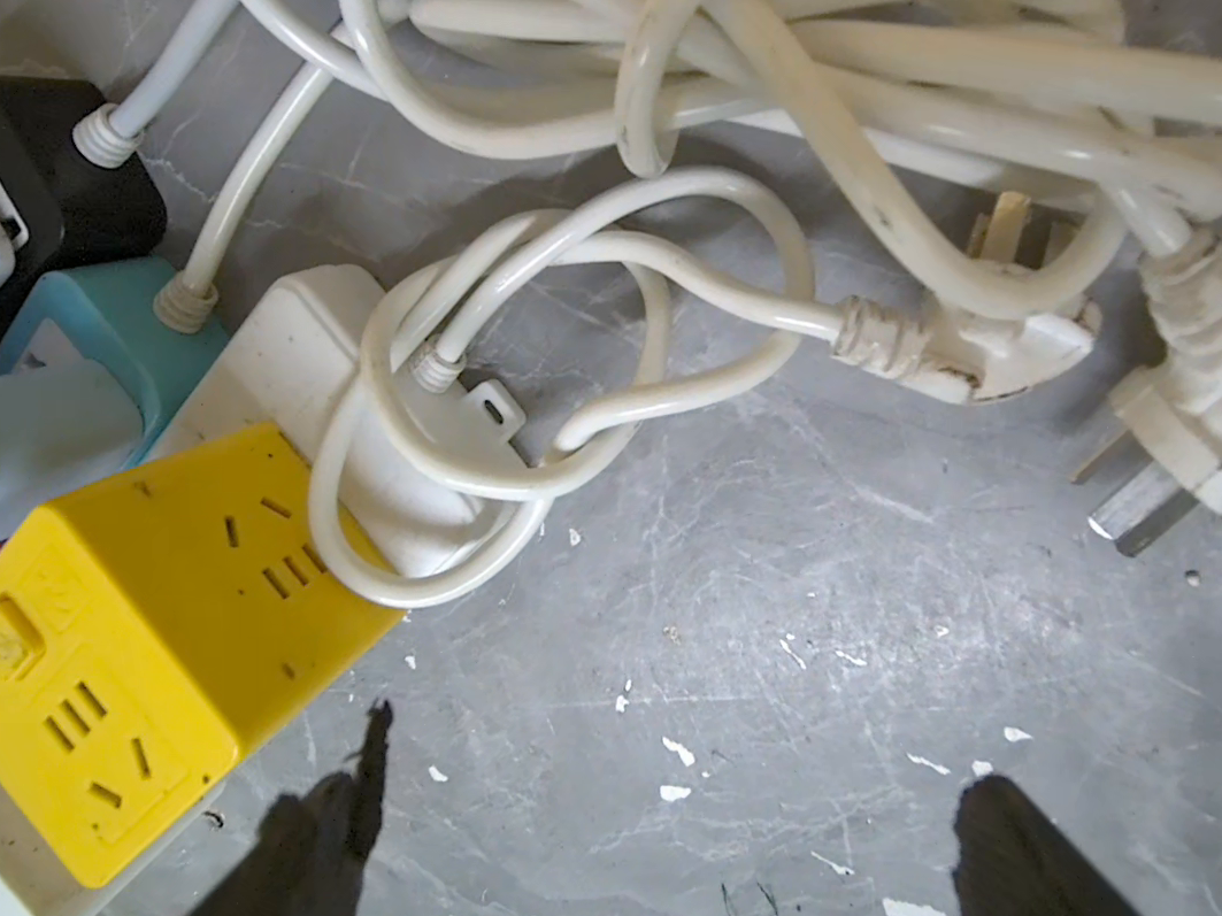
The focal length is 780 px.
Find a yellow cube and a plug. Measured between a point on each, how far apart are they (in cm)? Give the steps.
Yellow cube: at (155, 623), depth: about 14.4 cm
Plug: at (1220, 413), depth: about 14.0 cm
Difference in the image plane: about 19.8 cm
Depth difference = 14.4 - 14.0 = 0.4 cm
Distance = sqrt(difference in the image plane^2 + depth difference^2) = sqrt(19.8^2 + 0.4^2) = 19.8 cm
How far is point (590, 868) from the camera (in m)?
0.242
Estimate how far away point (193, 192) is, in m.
0.226
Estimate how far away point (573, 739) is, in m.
0.232
